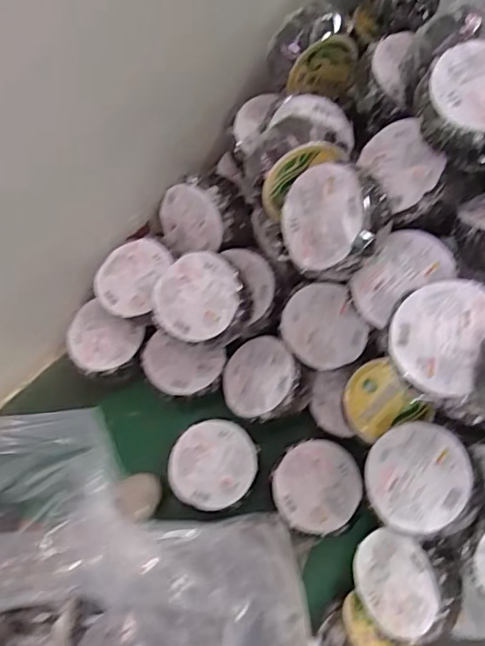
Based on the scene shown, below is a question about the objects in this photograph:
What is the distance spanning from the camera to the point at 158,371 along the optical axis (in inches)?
41.73

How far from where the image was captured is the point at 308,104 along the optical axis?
3.002 ft

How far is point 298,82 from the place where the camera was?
3.122 ft

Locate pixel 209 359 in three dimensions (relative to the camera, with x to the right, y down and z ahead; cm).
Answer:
(-6.6, 7.5, 106.2)

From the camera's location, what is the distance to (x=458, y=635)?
844mm

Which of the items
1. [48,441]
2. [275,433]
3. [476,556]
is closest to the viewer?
[476,556]

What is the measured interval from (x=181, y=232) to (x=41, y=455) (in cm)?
48.9

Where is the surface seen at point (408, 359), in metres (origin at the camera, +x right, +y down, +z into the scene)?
(0.236, 0.052, 0.716)

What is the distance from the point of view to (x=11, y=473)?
0.871m

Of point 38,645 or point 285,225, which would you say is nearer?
point 38,645

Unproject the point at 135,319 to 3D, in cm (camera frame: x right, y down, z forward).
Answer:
(-21.8, -0.8, 107.1)

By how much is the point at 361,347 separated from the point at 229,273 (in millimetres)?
272

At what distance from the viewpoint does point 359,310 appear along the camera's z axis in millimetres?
833

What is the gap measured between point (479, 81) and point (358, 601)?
84.7cm

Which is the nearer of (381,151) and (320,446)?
(381,151)

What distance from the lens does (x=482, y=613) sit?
2.772 ft

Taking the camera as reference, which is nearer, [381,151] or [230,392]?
[381,151]

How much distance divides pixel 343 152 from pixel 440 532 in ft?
1.937

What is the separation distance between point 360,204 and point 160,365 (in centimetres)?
53.9

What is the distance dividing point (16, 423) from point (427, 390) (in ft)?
2.213

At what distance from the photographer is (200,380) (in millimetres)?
1058

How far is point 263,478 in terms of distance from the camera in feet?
3.151

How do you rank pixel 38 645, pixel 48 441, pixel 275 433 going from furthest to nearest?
pixel 275 433 > pixel 48 441 > pixel 38 645
